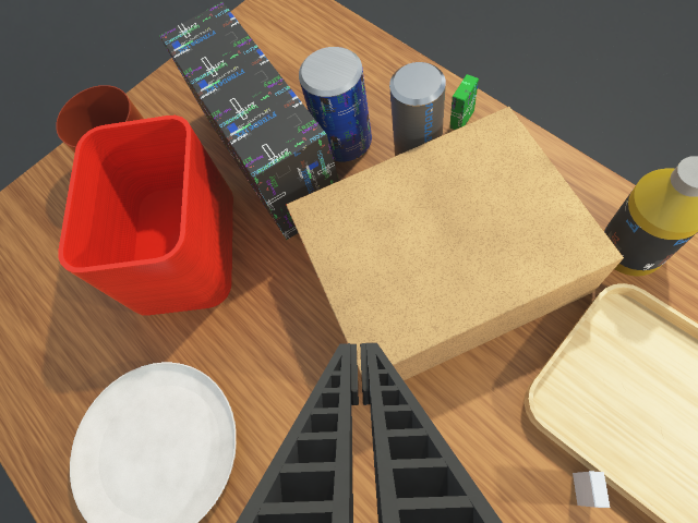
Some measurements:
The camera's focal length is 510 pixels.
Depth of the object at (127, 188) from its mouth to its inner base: 12.1 cm
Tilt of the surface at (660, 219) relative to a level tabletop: 56°
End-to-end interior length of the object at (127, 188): 15.4 cm
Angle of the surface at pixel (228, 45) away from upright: 90°
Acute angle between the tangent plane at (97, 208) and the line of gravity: 0°
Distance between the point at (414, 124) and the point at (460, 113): 10.9 cm
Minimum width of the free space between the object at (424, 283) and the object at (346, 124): 7.2 cm
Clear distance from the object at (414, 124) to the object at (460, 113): 3.4 cm
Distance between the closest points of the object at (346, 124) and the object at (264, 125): 1.4 cm
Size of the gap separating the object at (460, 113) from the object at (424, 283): 4.9 cm
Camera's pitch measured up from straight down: 25°
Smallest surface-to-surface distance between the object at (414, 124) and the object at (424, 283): 1.0 cm
